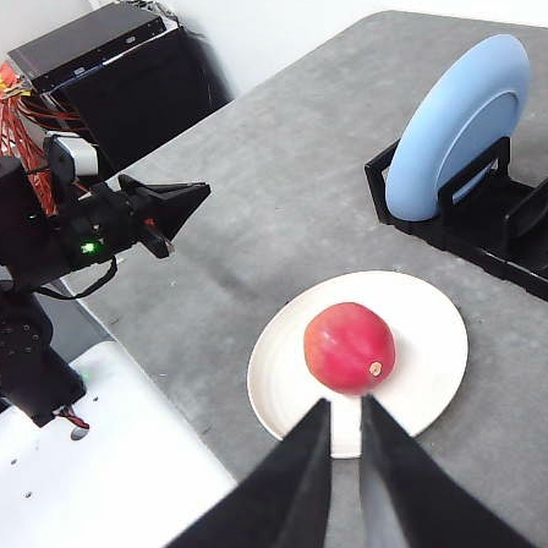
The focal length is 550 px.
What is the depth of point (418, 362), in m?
0.490
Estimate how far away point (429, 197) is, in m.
0.539
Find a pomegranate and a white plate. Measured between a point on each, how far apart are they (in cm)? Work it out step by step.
Pomegranate: pixel (349, 340), depth ≈ 44.7 cm
White plate: pixel (425, 322), depth ≈ 51.4 cm
Gap across the image ≈ 7.2 cm
Depth gap = 51.4 - 44.7 = 6.7 cm
Total distance = sqrt(gap across the image^2 + depth gap^2) = sqrt(7.2^2 + 6.7^2) = 9.8 cm
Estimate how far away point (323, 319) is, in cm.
46.6
